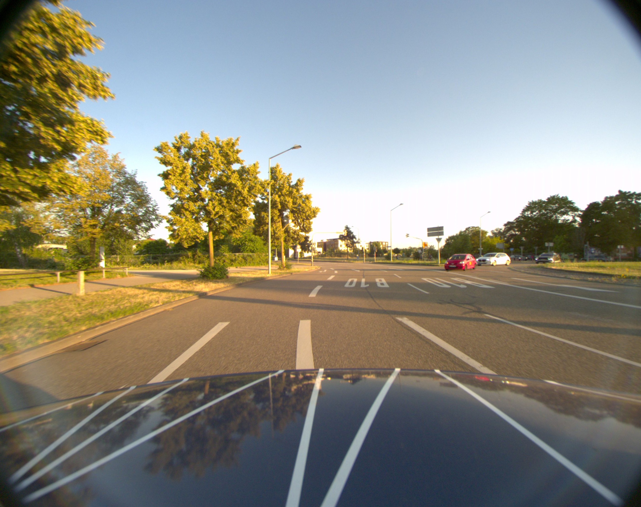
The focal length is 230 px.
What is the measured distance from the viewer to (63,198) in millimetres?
6376

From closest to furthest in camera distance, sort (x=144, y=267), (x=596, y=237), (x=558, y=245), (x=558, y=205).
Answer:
(x=144, y=267)
(x=596, y=237)
(x=558, y=245)
(x=558, y=205)

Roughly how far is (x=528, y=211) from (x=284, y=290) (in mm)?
98045

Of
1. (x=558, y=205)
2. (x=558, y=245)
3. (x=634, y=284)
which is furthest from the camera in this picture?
(x=558, y=205)

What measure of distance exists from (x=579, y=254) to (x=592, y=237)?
5033 mm

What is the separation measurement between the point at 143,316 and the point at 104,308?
2.53m

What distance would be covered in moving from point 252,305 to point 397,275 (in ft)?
39.6

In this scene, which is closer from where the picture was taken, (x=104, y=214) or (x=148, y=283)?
(x=148, y=283)

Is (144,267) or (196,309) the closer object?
(196,309)

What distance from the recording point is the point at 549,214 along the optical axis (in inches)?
2805

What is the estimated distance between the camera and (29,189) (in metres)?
5.72

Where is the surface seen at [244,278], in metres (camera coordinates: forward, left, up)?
(16.07, 5.50, -1.57)

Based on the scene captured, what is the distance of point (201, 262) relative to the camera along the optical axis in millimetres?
29513

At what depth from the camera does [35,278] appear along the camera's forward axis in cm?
1300

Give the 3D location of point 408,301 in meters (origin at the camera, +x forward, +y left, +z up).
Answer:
(7.65, -2.96, -1.53)

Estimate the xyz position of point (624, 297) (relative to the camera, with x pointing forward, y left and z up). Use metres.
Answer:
(7.50, -10.10, -1.38)

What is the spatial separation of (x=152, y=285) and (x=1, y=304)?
4.94 metres

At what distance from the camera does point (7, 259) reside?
89.1 feet

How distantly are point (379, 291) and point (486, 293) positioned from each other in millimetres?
4001

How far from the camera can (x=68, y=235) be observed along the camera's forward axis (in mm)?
14466

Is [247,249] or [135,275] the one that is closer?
[135,275]

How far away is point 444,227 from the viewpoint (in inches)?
1102

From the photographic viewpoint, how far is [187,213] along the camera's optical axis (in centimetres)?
1166
